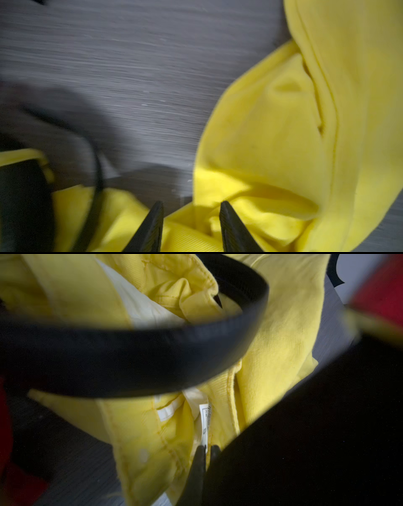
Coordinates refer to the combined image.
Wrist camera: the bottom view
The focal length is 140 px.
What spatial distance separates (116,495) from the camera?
0.404 feet

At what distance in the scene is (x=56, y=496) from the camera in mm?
108

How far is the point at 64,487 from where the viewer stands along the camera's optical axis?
0.11 metres

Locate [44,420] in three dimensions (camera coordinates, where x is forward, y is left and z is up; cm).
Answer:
(11.3, 12.9, -3.4)

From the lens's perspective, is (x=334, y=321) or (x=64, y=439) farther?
(x=334, y=321)

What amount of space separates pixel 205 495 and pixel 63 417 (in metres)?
0.13

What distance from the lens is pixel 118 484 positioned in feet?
0.41

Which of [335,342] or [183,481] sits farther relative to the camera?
[335,342]

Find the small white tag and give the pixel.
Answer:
(206,420)

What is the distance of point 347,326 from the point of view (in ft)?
1.35

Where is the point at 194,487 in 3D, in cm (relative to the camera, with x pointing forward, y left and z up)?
(6.3, 0.5, -4.7)

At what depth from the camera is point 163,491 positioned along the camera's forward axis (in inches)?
3.47

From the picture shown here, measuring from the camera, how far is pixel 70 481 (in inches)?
4.44

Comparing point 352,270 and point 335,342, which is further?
point 352,270

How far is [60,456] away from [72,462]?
1.0cm

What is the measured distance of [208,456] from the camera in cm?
8.7

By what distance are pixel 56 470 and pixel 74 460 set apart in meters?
0.01

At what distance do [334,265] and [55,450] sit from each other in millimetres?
747
